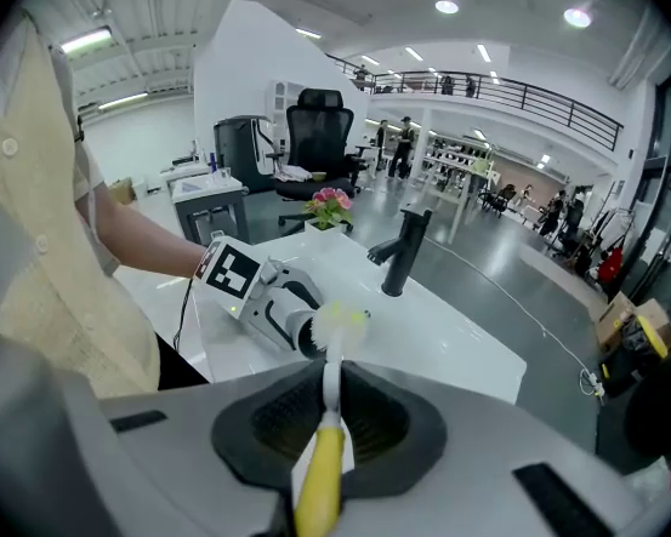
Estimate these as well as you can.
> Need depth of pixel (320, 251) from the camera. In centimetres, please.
Estimated at 45 cm.
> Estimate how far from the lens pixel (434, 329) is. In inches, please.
Somewhere near 12 in.
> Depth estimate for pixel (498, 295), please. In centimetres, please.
Roughly 124 cm.
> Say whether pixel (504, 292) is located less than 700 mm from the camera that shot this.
no
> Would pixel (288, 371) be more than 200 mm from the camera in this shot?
no
